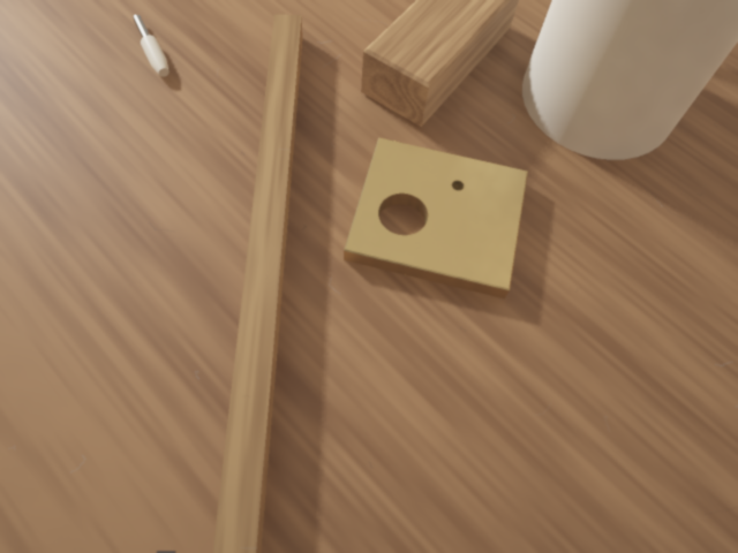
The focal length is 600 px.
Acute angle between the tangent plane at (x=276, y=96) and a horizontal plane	0°
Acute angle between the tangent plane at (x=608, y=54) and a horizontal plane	90°
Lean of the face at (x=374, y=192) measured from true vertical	90°
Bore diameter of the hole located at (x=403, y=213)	2.0 centimetres
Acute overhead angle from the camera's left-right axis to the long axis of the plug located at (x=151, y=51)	63°
